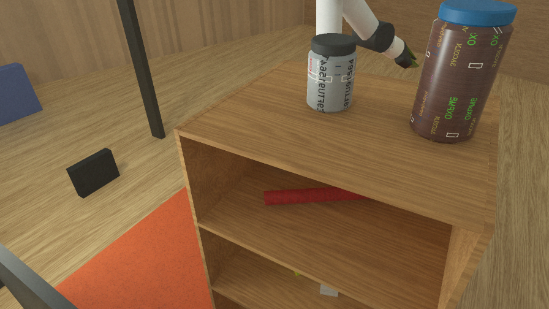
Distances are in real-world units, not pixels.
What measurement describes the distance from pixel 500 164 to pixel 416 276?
7.461ft

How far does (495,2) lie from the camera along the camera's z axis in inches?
13.78

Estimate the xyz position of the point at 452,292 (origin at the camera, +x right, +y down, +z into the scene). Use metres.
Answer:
(0.186, 0.144, 0.344)

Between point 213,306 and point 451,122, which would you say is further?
point 213,306

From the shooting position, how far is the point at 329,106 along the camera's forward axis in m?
0.460

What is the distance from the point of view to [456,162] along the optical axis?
0.369 meters

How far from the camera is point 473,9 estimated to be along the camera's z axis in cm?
32.2

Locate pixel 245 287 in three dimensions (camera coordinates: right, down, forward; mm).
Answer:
(-56, 256, 635)

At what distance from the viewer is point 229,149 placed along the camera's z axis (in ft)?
1.339

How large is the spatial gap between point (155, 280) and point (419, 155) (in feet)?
2.465

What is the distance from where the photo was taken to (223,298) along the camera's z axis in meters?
0.699

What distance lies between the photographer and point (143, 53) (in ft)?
7.400

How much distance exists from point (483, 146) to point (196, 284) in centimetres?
72.7

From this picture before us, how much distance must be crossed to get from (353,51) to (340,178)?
7.22 inches

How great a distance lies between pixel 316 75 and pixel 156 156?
2.197 meters

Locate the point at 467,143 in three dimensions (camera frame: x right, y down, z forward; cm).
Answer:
(23.4, -1.3, 40.1)

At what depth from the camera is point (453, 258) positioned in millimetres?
407

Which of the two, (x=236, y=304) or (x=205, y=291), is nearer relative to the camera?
(x=236, y=304)

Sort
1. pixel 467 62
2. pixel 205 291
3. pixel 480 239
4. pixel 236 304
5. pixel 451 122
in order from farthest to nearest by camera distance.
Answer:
pixel 205 291 → pixel 236 304 → pixel 451 122 → pixel 467 62 → pixel 480 239

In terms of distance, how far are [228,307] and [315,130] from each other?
50.2cm

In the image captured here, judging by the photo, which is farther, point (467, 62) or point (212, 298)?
point (212, 298)

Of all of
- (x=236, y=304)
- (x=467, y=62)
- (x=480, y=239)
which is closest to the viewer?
(x=480, y=239)

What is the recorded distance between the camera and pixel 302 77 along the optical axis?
0.588 m
